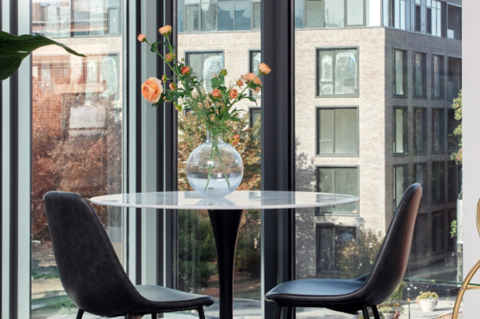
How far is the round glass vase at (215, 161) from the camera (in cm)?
358.2
